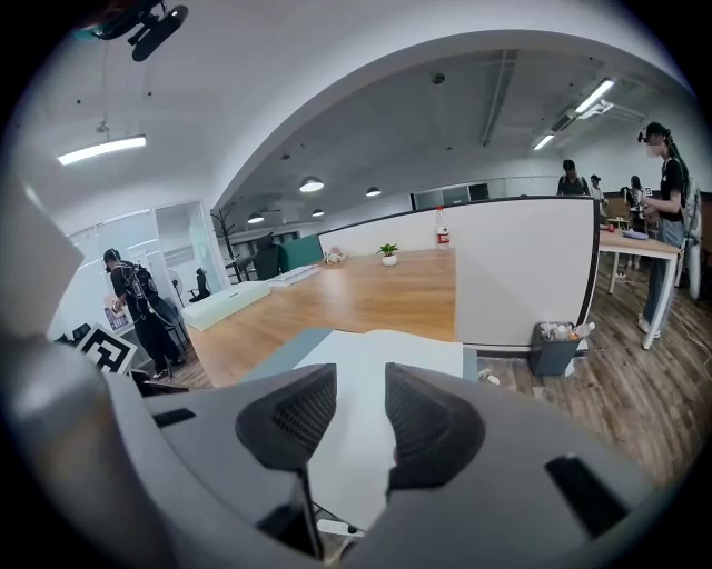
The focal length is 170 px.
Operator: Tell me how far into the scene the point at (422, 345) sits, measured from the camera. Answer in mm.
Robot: approx. 215 mm
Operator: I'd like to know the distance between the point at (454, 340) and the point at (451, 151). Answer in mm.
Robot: approx. 6297 mm
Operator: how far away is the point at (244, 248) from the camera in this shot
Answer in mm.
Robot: approx. 4399 mm
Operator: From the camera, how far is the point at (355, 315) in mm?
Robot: approx. 352 mm
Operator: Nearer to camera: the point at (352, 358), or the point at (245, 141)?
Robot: the point at (352, 358)
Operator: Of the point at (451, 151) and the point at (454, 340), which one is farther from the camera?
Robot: the point at (451, 151)
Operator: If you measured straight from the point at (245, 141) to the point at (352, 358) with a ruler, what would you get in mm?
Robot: approx. 2600 mm
